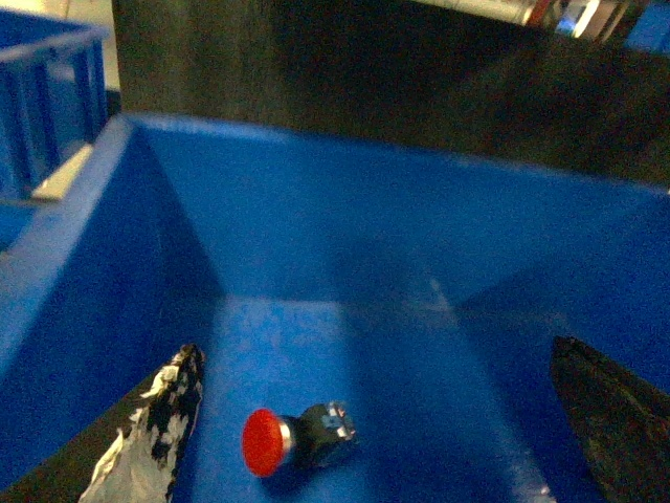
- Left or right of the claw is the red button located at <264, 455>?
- Left
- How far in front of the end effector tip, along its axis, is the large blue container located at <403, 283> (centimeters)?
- Roughly 26.9 cm
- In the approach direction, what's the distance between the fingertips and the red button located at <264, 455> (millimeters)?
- Roughly 87 mm
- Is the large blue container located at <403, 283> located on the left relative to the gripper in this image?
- No
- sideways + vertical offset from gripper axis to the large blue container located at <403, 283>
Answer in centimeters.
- Right by 4.8 cm, down by 15.8 cm
